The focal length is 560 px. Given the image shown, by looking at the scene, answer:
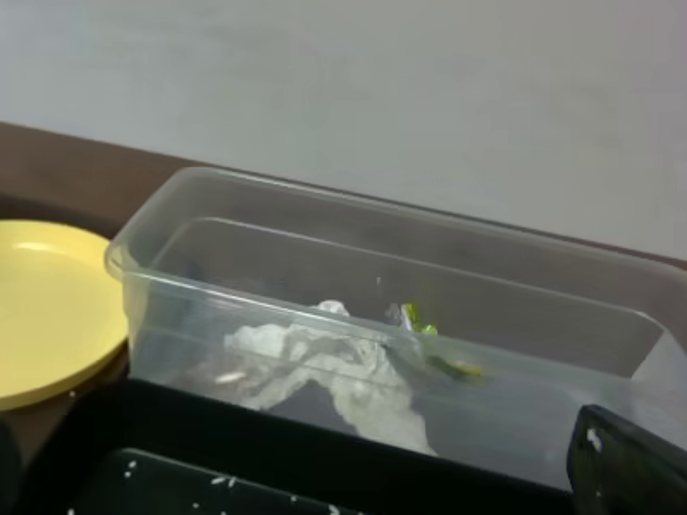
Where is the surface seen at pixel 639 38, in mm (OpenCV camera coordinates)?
(261, -194, 522)

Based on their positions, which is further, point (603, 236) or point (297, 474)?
point (603, 236)

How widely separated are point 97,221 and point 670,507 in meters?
0.453

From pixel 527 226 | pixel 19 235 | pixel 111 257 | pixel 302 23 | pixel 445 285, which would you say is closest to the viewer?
pixel 111 257

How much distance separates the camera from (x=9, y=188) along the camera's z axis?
483 mm

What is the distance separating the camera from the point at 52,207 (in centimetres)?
44.6

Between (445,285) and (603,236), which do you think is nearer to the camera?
(445,285)

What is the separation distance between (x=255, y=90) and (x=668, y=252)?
1.517 ft

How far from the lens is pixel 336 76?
0.559 m

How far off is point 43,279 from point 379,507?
268mm

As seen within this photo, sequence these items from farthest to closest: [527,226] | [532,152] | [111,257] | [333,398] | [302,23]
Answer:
[527,226] → [532,152] → [302,23] → [333,398] → [111,257]

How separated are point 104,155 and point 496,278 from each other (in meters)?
0.438

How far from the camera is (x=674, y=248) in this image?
61.5 centimetres

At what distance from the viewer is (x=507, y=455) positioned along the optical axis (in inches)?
10.59

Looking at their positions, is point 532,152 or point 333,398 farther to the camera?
point 532,152

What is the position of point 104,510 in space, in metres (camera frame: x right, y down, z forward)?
(-0.109, 0.116, 0.244)

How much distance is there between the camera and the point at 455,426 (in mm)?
265

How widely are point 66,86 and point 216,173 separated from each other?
36.7 centimetres

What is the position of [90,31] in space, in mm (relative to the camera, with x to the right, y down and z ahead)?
(-265, -237, 557)

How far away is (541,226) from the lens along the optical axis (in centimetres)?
61.7

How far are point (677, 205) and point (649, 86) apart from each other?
0.420ft

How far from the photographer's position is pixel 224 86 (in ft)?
1.881

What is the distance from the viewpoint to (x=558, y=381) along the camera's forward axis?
25.1 cm
